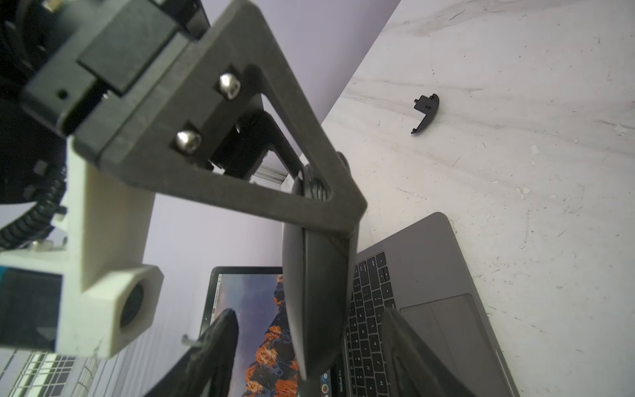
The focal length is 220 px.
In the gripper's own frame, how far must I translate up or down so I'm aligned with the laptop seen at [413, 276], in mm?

Down 112 millimetres

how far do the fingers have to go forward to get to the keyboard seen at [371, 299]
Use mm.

Roughly 153 millimetres

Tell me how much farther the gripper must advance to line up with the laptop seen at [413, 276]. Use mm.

Roughly 134 millimetres

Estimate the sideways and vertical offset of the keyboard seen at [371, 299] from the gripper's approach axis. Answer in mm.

Right 82 millimetres / down 172 millimetres

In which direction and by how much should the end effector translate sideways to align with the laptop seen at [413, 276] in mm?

Right 120 millimetres

